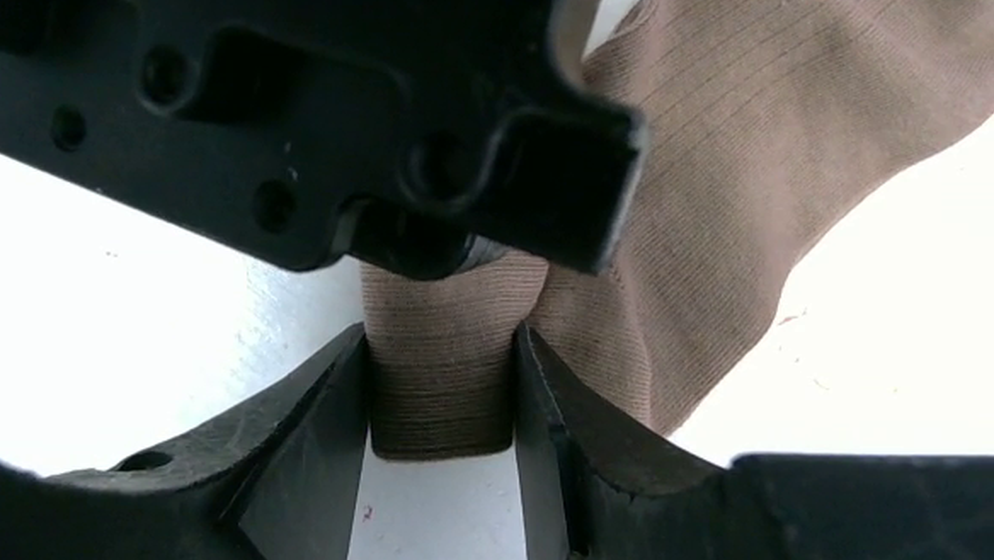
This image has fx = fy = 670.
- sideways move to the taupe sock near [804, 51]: right 8.6 cm
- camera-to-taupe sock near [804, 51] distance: 15.8 cm
